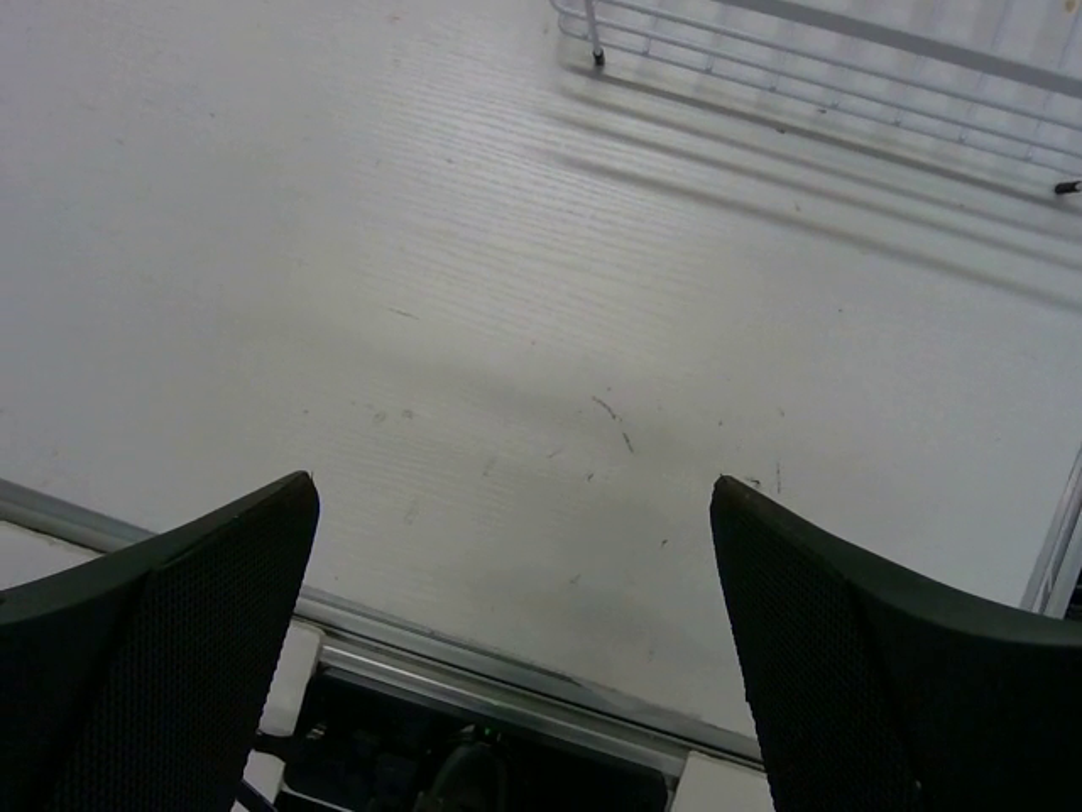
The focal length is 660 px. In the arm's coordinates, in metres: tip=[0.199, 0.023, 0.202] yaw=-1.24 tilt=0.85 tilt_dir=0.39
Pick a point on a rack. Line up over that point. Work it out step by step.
Rack: pixel (771, 46)
Spot straight below the gripper: (556, 433)
Gap right in the image ≈ 0.104 m
Gap up in the image ≈ 0.191 m
Image right, in the arm's axes = (cos(yaw), sin(yaw)) = (cos(-1.24), sin(-1.24)) = (0.325, -0.946)
Image up, in the arm's axes = (-sin(yaw), cos(yaw)) = (0.946, 0.325)
Move = gap right × image right + gap up × image up = 0.104 × (0.325, -0.946) + 0.191 × (0.946, 0.325) = (0.214, -0.036) m
Goal = tip + move = (0.199, 0.023) + (0.214, -0.036) = (0.413, -0.013) m
Length of the move = √(0.214² + (-0.036)²) = 0.217 m
Lined up to begin with (within 0.02 m)? 0.217 ≥ 0.02, so no
